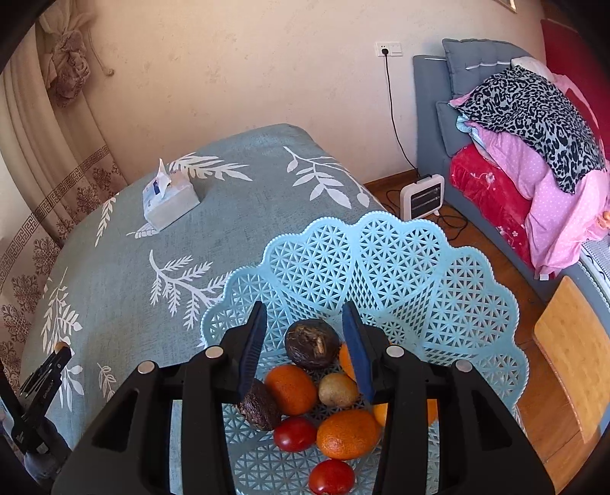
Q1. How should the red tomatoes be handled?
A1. Gently, to avoid bruising them

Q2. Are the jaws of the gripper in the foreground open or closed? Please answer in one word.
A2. Open

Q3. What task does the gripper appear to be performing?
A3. Picking up or placing produce

Q4. What's the depth to pixel (153, 275)?
A4. Around 27.5 cm.

